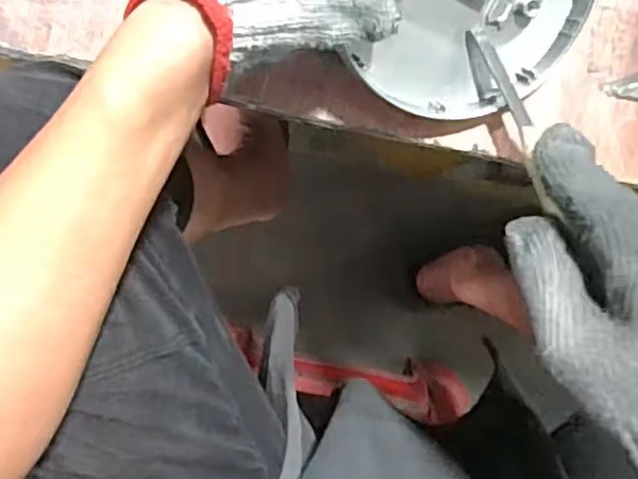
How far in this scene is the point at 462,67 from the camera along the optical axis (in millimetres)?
347

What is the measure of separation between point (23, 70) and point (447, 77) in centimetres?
21.3

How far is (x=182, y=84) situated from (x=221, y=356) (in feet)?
0.603

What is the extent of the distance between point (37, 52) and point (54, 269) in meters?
0.167

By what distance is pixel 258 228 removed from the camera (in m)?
0.924

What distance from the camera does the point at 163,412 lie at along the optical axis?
33.8cm

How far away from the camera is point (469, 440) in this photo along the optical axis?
77.5 centimetres

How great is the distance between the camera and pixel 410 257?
1.055 meters

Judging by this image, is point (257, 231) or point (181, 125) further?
point (257, 231)

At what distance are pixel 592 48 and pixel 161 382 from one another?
276 millimetres

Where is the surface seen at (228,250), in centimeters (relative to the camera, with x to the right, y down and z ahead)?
(-12.3, 1.1, 89.5)

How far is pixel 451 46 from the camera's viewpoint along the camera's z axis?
13.40 inches

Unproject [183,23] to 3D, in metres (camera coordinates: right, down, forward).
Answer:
(-0.051, -0.081, 0.243)

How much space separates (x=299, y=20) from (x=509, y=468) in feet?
2.040

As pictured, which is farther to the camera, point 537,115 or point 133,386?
point 537,115

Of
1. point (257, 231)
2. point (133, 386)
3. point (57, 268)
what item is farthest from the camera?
point (257, 231)

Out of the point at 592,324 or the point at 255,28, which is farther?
the point at 592,324

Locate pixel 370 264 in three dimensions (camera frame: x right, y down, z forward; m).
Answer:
(0.072, 0.032, 1.062)

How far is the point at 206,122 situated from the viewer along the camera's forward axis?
69.1 centimetres

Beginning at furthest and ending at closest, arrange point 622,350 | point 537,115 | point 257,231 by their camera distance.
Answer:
point 257,231, point 537,115, point 622,350

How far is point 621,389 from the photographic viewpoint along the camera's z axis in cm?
29.5

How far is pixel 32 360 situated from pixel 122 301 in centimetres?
6.7

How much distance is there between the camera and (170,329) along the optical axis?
0.346 meters
